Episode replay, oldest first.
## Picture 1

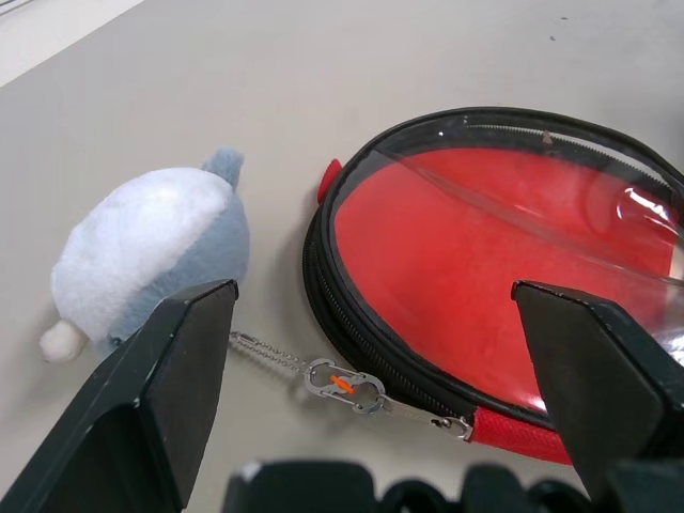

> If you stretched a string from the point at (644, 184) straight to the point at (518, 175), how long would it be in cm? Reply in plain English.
Best guess: 6.6 centimetres.
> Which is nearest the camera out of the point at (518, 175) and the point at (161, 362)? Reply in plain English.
The point at (161, 362) is nearer.
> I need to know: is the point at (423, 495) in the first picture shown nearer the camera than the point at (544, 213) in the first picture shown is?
Yes.
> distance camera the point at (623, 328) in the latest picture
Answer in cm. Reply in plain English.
Somewhere near 7.1 centimetres.
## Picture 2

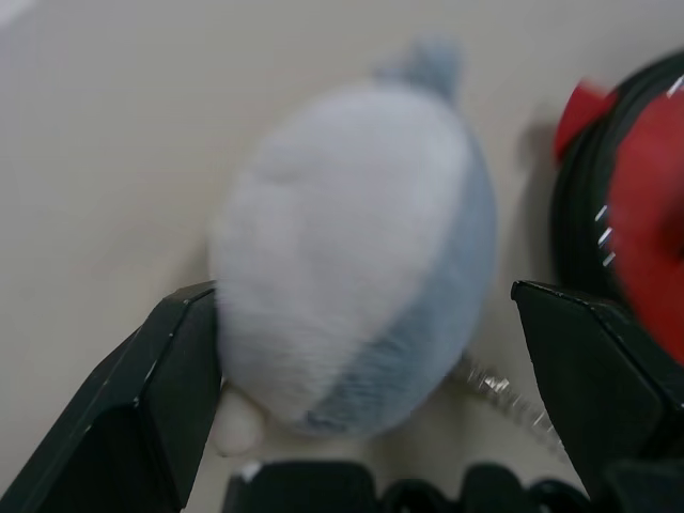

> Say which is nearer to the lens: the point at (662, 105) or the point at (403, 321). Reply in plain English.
I'd say the point at (403, 321).
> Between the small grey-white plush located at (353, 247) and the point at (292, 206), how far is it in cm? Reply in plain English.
Estimated: 1.6 centimetres.
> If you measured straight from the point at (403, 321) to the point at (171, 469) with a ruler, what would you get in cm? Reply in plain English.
4.4 centimetres or so.
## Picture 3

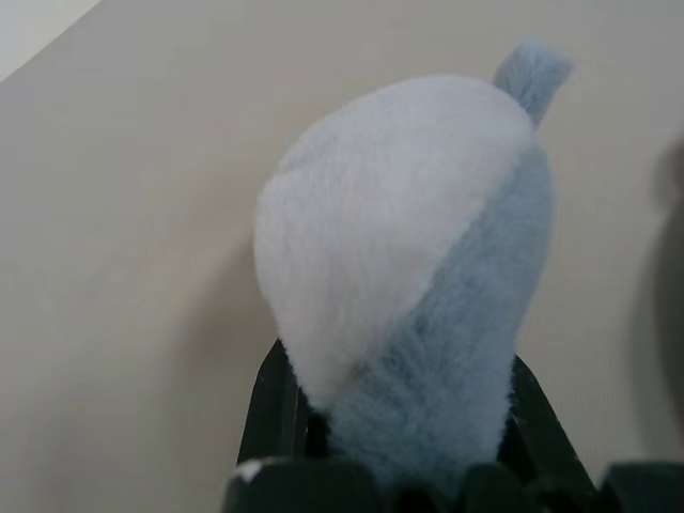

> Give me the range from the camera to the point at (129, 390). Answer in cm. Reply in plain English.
It's 12.7 centimetres away.
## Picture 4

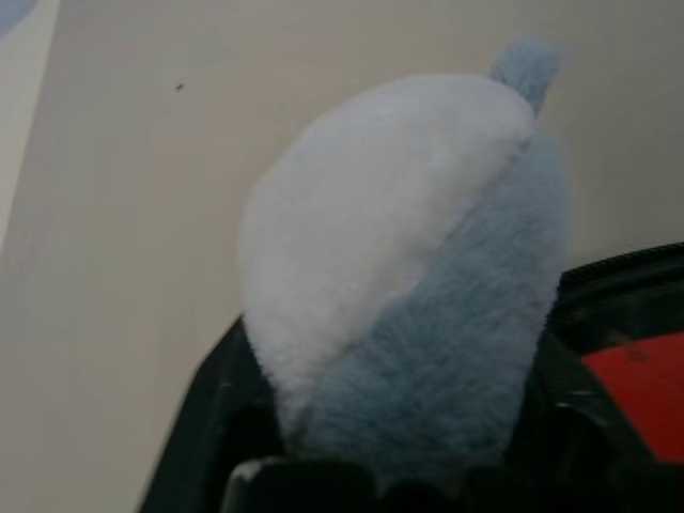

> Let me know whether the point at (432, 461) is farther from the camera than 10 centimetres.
No.
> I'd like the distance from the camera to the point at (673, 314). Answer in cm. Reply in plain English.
Around 10.0 centimetres.
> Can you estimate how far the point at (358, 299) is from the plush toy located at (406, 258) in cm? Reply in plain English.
The distance is about 0.9 centimetres.
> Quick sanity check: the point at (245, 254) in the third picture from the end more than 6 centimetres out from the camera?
Yes.
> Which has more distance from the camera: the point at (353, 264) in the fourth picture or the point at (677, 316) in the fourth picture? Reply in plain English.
It's the point at (677, 316) in the fourth picture.
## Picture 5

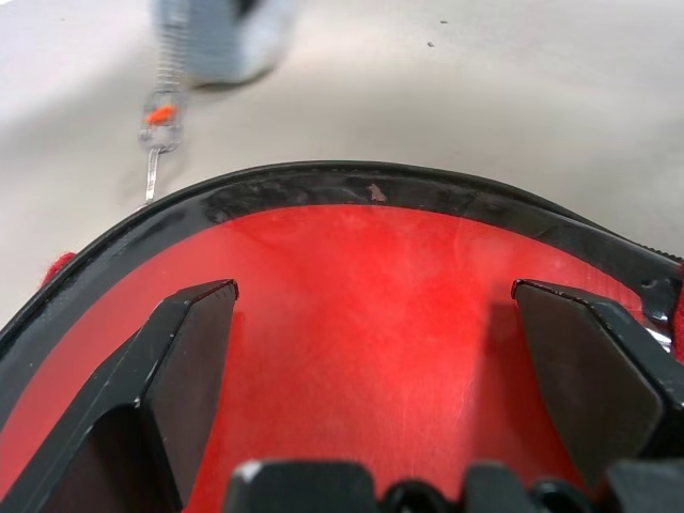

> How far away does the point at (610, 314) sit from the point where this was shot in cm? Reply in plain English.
Somewhere near 7.4 centimetres.
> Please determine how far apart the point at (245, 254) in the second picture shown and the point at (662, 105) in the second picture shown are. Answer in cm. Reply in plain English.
They're about 14.2 centimetres apart.
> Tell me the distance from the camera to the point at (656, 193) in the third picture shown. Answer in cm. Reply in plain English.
Its depth is about 11.8 centimetres.
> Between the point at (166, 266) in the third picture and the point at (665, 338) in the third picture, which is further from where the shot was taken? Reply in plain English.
the point at (166, 266) in the third picture
